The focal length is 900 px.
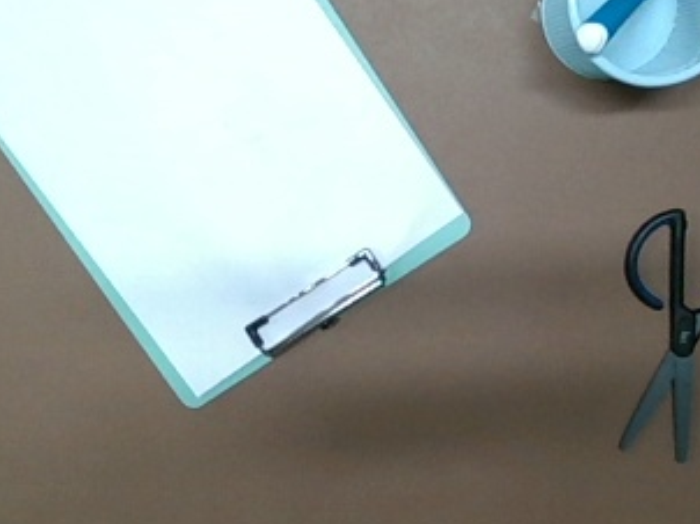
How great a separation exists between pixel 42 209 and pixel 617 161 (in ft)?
1.19

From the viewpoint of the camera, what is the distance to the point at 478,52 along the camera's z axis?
21.53 inches

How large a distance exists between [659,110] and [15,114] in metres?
0.40

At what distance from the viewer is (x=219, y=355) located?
58.4cm

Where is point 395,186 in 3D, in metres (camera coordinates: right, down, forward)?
(0.028, -0.047, 0.560)

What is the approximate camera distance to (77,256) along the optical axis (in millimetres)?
580

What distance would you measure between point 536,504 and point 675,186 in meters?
0.23

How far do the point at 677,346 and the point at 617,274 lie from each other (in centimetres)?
6.1

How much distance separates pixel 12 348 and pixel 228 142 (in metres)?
0.20

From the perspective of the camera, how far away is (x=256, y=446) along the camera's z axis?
1.950ft

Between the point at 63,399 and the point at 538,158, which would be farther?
the point at 63,399

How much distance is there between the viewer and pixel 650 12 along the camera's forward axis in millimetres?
528

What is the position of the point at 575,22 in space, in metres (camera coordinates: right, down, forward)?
(0.112, -0.119, 0.445)

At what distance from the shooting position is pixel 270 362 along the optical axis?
58.4cm

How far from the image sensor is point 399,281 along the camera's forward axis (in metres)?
0.57

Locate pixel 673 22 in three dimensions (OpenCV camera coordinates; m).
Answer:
(0.190, -0.141, 0.526)

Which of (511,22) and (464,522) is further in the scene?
(464,522)

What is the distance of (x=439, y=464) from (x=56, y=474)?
0.845ft

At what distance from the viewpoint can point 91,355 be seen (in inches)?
23.25

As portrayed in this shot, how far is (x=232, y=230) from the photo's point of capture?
0.57 meters

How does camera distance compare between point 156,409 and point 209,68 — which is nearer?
point 209,68
